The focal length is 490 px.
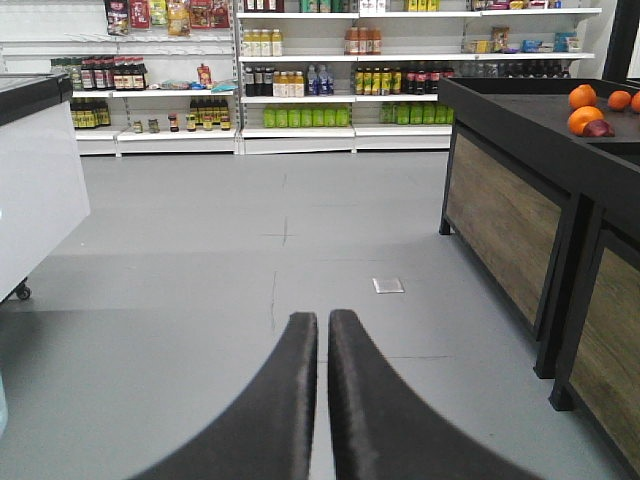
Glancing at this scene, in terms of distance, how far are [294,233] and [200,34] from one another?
2236 mm

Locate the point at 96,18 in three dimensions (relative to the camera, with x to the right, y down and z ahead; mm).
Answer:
(-1707, -1592, 3858)

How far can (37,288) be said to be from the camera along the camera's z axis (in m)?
2.028

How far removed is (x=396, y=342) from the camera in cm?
167.2

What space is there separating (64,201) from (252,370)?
2.792 ft

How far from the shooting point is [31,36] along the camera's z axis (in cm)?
388.7

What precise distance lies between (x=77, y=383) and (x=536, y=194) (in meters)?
1.483

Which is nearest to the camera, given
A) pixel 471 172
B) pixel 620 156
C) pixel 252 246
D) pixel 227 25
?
pixel 620 156

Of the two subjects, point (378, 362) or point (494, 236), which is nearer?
point (378, 362)

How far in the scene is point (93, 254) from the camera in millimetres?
2305

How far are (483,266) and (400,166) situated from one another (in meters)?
1.790

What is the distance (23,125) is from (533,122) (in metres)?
1.422

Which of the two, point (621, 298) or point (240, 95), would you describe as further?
point (240, 95)

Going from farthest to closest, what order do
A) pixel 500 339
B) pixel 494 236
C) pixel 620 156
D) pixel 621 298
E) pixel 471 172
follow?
1. pixel 471 172
2. pixel 494 236
3. pixel 500 339
4. pixel 620 156
5. pixel 621 298

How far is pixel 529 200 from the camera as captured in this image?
1.526m

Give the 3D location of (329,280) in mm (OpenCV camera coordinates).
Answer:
(48, 236, 2072)

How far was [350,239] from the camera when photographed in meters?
2.445

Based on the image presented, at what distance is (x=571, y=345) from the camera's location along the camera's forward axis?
128.2cm

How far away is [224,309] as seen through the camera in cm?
187.0

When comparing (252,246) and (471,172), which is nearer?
(471,172)

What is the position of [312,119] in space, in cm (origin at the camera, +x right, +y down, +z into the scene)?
(-4.5, -85.6, 403.2)

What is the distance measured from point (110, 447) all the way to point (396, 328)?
0.956 metres

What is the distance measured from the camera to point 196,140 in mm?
3879
